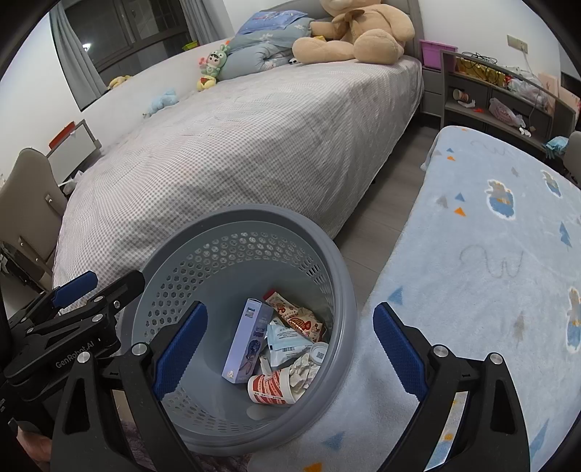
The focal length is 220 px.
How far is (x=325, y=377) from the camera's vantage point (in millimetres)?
124

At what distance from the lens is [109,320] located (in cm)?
8.6

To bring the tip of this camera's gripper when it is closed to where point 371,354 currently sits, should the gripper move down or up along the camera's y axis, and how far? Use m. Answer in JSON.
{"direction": "down", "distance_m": 0.052}

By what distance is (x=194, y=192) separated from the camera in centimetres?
30.0

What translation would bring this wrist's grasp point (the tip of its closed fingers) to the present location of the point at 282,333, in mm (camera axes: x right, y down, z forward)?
(-16, 118, 231)

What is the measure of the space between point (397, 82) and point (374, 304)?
950 mm

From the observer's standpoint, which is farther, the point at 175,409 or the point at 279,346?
the point at 279,346

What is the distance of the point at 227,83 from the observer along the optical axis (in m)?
1.039

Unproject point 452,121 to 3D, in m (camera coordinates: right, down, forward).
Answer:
(0.861, -0.650, 0.825)

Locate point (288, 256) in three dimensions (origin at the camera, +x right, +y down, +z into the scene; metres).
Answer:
(-0.004, 0.017, 0.281)

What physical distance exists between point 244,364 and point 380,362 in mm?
257

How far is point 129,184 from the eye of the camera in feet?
1.052

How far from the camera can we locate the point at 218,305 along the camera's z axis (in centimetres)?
35.0

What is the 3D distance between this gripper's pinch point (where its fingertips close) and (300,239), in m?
0.106

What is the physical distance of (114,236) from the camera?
241 mm

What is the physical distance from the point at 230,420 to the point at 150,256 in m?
0.229

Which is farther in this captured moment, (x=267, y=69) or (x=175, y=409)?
(x=267, y=69)

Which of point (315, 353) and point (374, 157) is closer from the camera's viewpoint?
point (315, 353)

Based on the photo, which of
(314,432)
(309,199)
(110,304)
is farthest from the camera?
(309,199)

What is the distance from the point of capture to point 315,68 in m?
0.723

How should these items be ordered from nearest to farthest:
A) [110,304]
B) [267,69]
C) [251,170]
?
[110,304] < [251,170] < [267,69]

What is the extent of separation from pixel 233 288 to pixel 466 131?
572 millimetres

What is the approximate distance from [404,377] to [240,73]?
5.376ft

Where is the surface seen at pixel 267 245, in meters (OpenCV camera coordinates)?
(-0.031, 0.003, 0.288)

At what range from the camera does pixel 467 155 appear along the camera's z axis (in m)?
0.275

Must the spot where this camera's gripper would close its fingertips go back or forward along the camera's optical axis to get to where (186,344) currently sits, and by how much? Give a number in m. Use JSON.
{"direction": "back", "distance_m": 0.047}

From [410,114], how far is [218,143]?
3.435 feet
